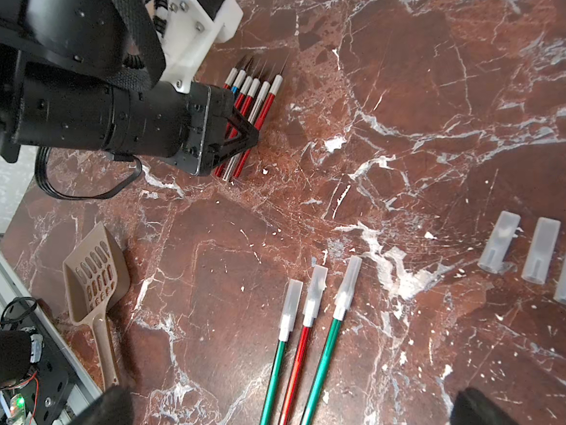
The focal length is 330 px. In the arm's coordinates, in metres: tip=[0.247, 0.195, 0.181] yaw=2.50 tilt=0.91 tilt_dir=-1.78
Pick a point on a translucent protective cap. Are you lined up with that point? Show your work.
Translucent protective cap: pixel (343, 297)
Spot straight below the gripper: (402, 363)
Error right in the picture ≈ -0.039 m
Error up in the picture ≈ 0.044 m
Picture right, in the arm's axes = (cos(yaw), sin(yaw)) = (cos(2.50), sin(2.50)) = (-0.801, 0.598)
Picture up, in the arm's axes = (-sin(yaw), cos(yaw)) = (-0.598, -0.801)
Move = error right × picture right + error up × picture up = -0.039 × (-0.801, 0.598) + 0.044 × (-0.598, -0.801) = (0.005, -0.059) m
Target = tip + move = (0.247, 0.195) + (0.005, -0.059) = (0.252, 0.136) m
Distance to move = √(0.005² + (-0.059)²) = 0.059 m
Lined up (within 0.02 m)? 0.059 ≥ 0.02, so no
